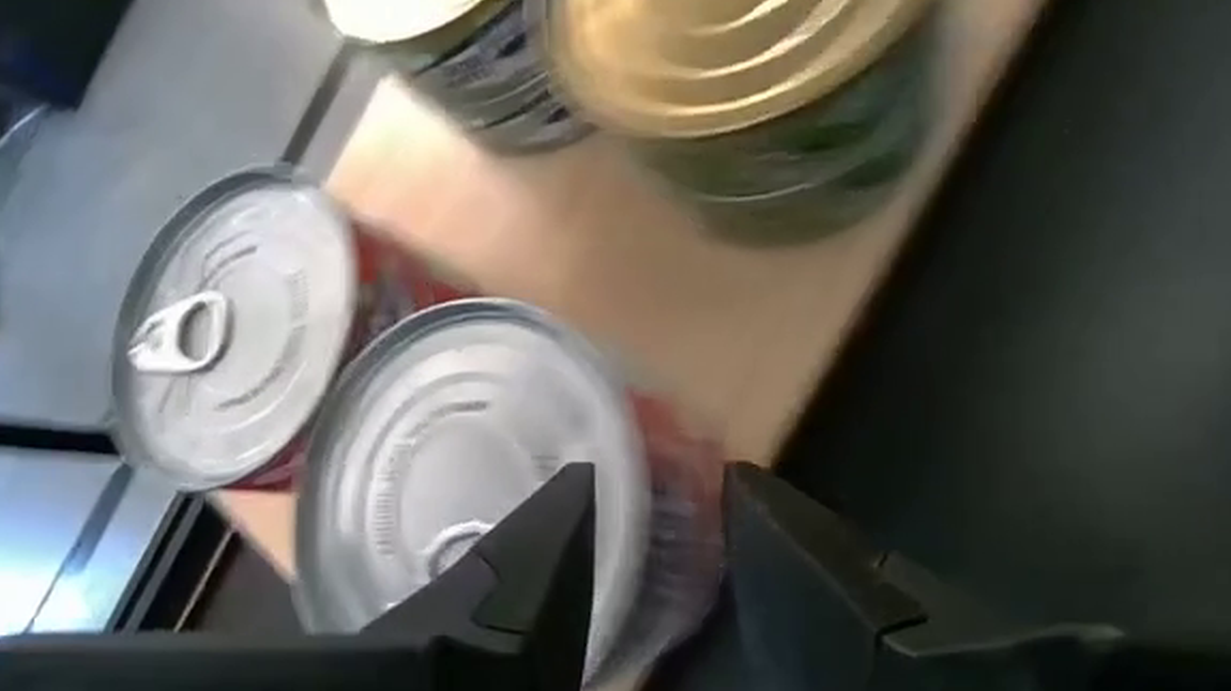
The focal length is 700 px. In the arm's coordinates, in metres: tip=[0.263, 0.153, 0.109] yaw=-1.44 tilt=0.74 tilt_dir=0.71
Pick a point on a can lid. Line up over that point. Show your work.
Can lid: pixel (240, 302)
Spot straight below the gripper: (809, 527)
Error right in the picture ≈ -0.113 m
Error up in the picture ≈ 0.052 m
Picture right, in the arm's axes = (cos(yaw), sin(yaw)) = (cos(-1.44), sin(-1.44)) = (0.130, -0.991)
Picture up, in the arm's axes = (-sin(yaw), cos(yaw)) = (0.991, 0.130)
Move = error right × picture right + error up × picture up = -0.113 × (0.130, -0.991) + 0.052 × (0.991, 0.130) = (0.037, 0.119) m
Target = tip + move = (0.263, 0.153) + (0.037, 0.119) = (0.300, 0.272) m
Distance to move = √(0.037² + 0.119²) = 0.125 m
Lined up to begin with (within 0.02 m)? 0.125 ≥ 0.02, so no
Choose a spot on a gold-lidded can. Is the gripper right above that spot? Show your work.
Gold-lidded can: pixel (758, 84)
Spot straight below the gripper: (809, 527)
Error right in the picture ≈ 0.017 m, ignoring height (the point only appears left of the landing spot because of the viewpoint)
Error up in the picture ≈ 0.074 m
Picture right, in the arm's axes = (cos(yaw), sin(yaw)) = (cos(-1.44), sin(-1.44)) = (0.130, -0.991)
Picture up, in the arm's axes = (-sin(yaw), cos(yaw)) = (0.991, 0.130)
Move = error right × picture right + error up × picture up = 0.017 × (0.130, -0.991) + 0.074 × (0.991, 0.130) = (0.076, -0.007) m
Target = tip + move = (0.263, 0.153) + (0.076, -0.007) = (0.339, 0.146) m
Distance to move = √(0.076² + (-0.007)²) = 0.076 m
Lined up (within 0.02 m)? 0.076 ≥ 0.02, so no
